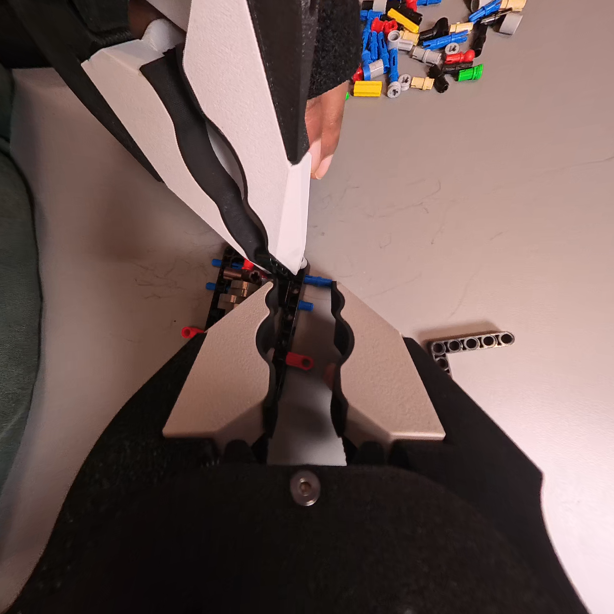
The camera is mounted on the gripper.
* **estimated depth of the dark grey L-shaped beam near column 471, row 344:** 13.4 cm
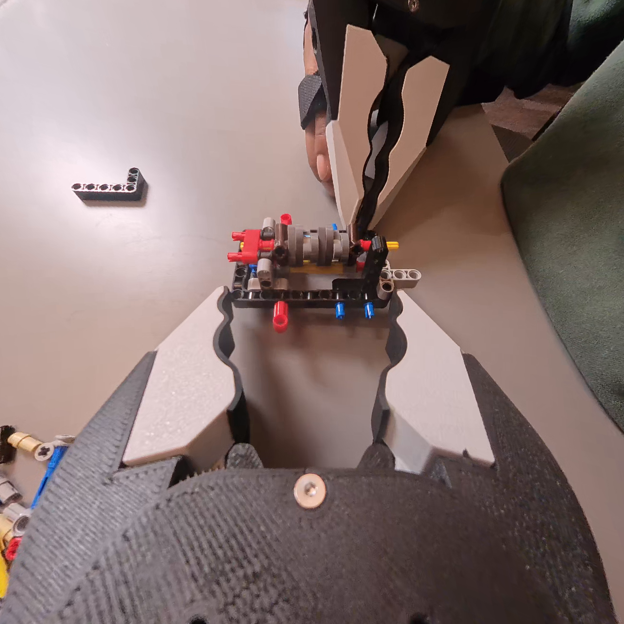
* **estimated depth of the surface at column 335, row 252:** 13.9 cm
